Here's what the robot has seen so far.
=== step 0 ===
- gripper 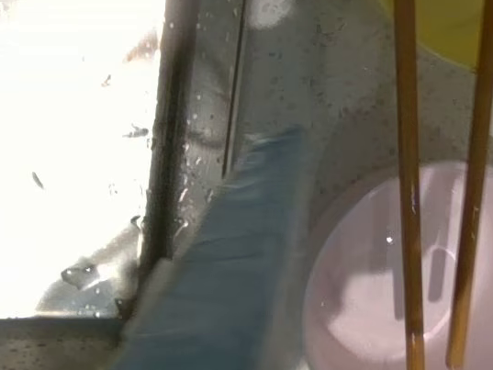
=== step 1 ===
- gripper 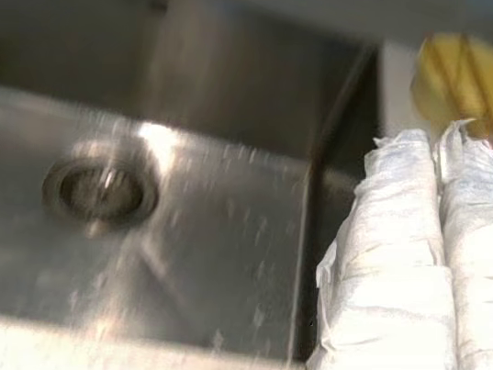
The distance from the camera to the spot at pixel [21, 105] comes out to 76.8 cm.
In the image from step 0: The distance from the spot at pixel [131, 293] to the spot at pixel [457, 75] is 30.2 cm.
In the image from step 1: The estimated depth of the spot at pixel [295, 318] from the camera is 63.2 cm.
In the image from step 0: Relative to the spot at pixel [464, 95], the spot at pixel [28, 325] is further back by 18.8 cm.
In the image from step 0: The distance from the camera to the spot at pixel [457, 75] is 26.5 cm.
